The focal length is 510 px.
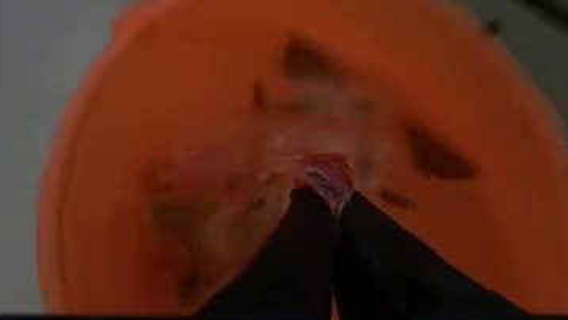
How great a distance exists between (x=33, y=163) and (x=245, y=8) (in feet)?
0.420

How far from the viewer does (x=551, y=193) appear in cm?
15.9

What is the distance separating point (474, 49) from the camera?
162 millimetres

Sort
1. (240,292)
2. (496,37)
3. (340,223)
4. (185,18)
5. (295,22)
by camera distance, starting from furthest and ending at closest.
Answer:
(496,37) > (295,22) > (185,18) > (340,223) > (240,292)

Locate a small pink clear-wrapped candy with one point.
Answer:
(324, 174)

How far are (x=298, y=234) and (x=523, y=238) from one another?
0.368 feet

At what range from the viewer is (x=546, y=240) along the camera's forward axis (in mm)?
160

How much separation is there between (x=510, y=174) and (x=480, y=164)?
0.011 metres

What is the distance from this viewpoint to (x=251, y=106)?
190mm

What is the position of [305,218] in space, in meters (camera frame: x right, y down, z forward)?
(0.004, 0.010, 0.090)

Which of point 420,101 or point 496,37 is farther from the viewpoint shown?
point 496,37

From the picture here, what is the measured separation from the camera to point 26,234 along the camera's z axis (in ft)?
0.713

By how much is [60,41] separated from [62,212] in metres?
0.149

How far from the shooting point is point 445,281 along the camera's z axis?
0.068 m

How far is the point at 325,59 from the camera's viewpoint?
185 millimetres

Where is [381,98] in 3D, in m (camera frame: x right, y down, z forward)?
(0.036, -0.023, 0.191)

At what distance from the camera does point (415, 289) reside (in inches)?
2.58

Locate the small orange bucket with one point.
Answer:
[311,136]

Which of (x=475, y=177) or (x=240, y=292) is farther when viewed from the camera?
(x=475, y=177)
